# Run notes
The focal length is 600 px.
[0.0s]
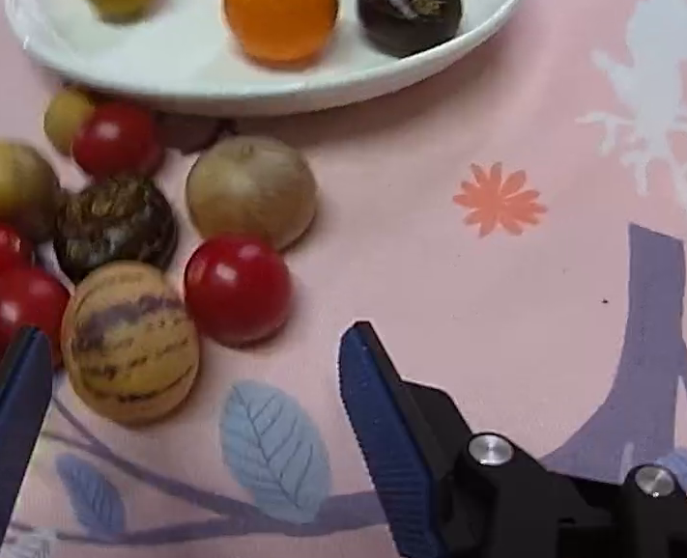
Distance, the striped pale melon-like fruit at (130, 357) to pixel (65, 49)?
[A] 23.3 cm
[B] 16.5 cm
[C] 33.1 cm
B

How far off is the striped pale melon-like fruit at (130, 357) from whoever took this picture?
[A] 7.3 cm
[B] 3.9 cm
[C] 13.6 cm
C

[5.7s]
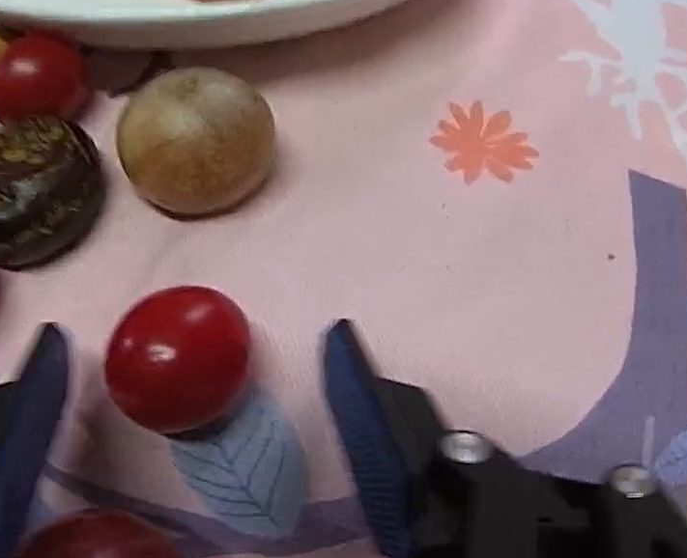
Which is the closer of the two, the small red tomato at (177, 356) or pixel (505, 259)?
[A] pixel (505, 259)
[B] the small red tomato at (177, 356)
B

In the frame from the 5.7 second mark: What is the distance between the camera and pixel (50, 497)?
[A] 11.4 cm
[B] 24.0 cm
A

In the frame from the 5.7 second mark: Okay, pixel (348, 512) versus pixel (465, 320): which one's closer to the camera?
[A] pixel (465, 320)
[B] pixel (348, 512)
B

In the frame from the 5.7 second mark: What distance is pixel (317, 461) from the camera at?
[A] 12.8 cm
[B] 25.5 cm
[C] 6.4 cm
A

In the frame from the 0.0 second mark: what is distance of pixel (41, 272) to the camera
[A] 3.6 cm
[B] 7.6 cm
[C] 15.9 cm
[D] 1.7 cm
C

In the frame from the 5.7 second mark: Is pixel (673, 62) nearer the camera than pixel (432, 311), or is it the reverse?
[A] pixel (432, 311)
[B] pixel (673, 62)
A

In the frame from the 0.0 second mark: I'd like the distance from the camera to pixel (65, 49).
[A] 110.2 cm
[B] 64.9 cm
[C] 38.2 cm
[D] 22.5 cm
D

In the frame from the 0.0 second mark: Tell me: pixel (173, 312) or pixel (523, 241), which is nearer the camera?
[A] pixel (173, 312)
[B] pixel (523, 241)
A

